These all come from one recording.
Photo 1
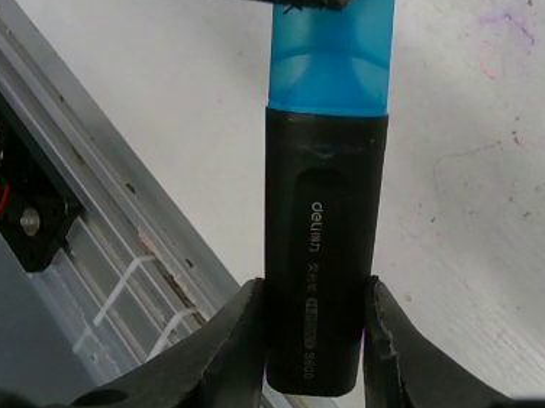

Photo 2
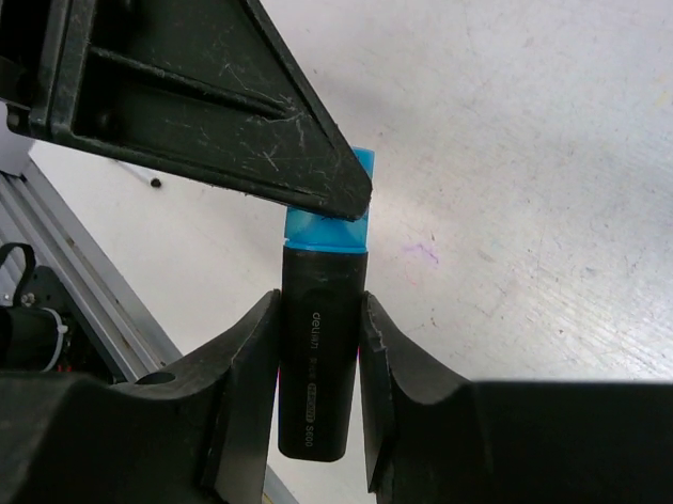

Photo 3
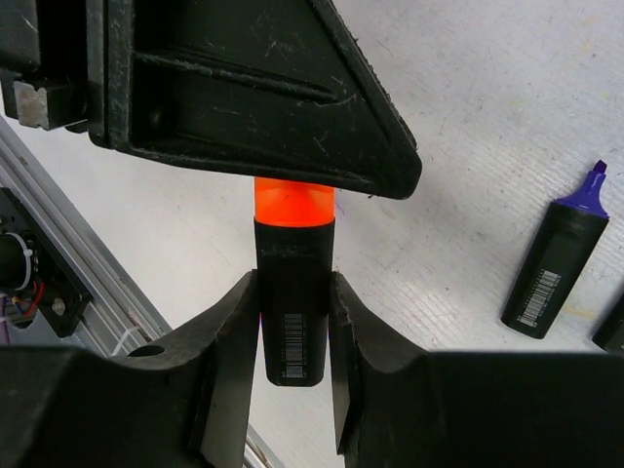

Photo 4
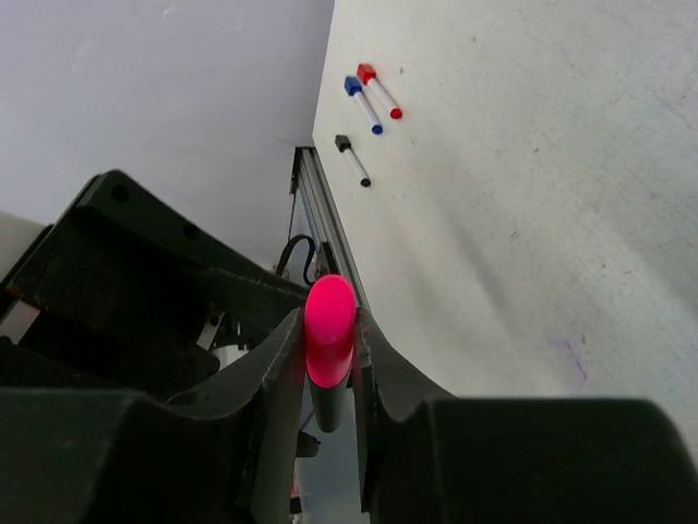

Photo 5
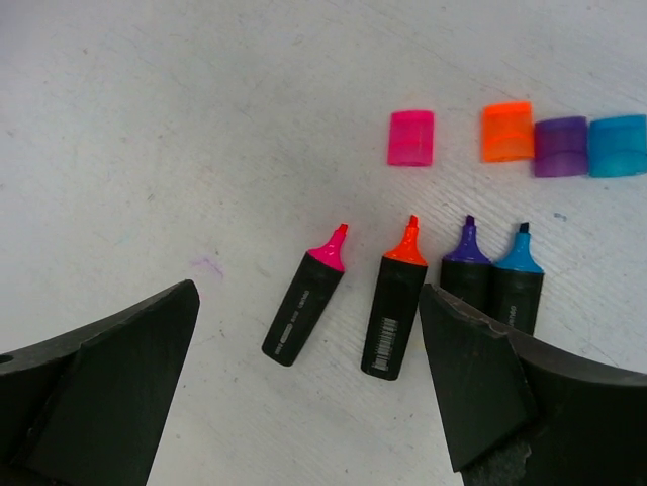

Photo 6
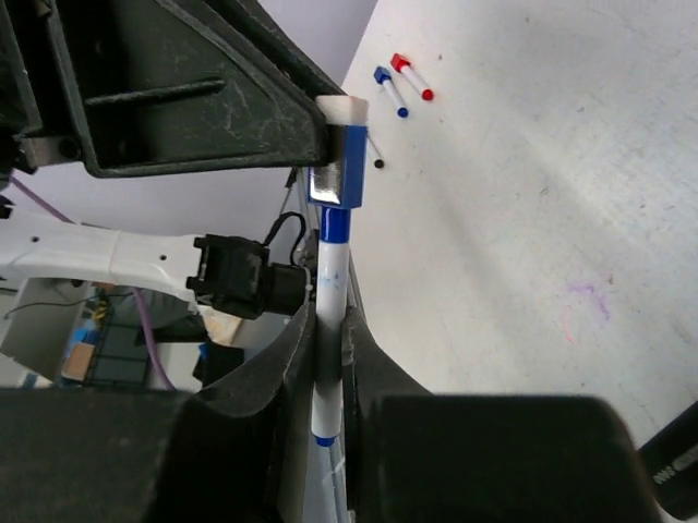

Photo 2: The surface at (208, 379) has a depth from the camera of 3 inches.
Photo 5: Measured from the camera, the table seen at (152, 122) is 11 inches away.
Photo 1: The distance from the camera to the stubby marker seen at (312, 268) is 5 inches.
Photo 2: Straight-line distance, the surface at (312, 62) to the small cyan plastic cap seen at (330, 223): 11 inches.
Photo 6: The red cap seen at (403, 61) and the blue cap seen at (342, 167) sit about 14 inches from each other.
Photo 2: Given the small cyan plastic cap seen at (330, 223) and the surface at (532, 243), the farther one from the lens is the surface at (532, 243).
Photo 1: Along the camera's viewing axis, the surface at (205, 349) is 4 inches out.
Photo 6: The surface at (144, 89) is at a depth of 5 inches.
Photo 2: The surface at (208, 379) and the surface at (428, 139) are 11 inches apart.
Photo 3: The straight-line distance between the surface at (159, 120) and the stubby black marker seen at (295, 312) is 3 inches.
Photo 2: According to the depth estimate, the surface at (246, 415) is 4 inches from the camera.
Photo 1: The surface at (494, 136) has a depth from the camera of 9 inches.
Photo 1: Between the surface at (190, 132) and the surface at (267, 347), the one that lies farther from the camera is the surface at (190, 132).
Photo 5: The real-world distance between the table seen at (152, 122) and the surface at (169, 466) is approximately 10 inches.
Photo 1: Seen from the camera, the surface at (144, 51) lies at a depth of 14 inches.
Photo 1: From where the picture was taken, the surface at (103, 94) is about 15 inches away.
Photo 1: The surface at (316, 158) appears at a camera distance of 5 inches.
